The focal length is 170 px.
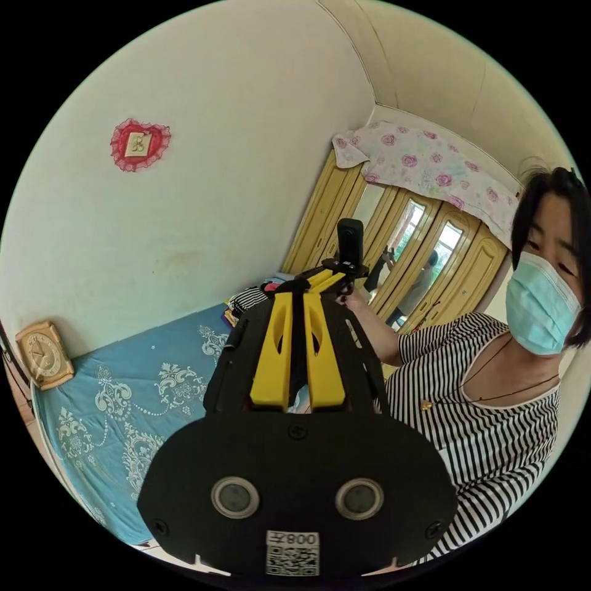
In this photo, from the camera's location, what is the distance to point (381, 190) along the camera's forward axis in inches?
58.99

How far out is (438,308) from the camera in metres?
1.478

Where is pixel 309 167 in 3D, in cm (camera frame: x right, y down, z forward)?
(12.3, -140.4, 149.8)

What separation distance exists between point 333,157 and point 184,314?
2.308m

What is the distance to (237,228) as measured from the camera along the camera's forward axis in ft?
4.428

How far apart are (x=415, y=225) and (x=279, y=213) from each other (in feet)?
4.691

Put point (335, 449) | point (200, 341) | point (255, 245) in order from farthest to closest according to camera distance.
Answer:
point (255, 245), point (200, 341), point (335, 449)

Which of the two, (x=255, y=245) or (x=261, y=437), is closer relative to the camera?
(x=261, y=437)

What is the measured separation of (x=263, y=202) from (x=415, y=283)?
174.9cm

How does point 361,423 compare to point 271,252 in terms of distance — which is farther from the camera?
point 271,252

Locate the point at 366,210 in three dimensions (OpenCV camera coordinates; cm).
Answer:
(75.9, -101.0, 167.7)

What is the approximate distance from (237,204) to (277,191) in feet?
1.476

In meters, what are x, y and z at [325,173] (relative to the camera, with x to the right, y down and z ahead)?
(0.314, -1.478, 1.674)

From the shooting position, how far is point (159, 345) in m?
1.011

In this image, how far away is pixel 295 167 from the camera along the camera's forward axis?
1.365m

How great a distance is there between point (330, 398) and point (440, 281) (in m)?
1.988

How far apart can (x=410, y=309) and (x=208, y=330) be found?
6.883ft

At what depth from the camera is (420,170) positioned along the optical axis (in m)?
1.133

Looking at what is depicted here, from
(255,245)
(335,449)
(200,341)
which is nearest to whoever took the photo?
(335,449)

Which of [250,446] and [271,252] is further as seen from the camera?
[271,252]

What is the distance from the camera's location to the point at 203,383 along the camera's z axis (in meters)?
0.961

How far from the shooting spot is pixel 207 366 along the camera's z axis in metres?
1.081

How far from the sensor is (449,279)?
4.355ft
